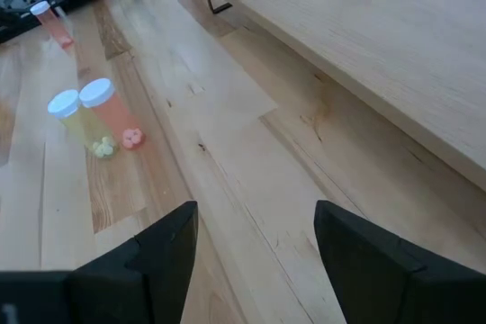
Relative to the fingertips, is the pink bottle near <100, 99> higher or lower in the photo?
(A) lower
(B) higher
(B) higher
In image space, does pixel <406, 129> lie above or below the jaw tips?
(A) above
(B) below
(A) above
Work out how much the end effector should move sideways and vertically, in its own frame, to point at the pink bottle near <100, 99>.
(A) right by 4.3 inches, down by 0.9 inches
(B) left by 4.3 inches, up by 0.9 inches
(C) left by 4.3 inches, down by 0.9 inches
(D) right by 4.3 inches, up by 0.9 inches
(B) left by 4.3 inches, up by 0.9 inches
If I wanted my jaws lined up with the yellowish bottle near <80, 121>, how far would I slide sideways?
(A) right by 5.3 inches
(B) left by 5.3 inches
(B) left by 5.3 inches
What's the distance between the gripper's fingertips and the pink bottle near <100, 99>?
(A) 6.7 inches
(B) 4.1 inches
(A) 6.7 inches
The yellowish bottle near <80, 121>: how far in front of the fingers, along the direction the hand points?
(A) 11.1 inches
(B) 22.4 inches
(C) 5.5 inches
(C) 5.5 inches
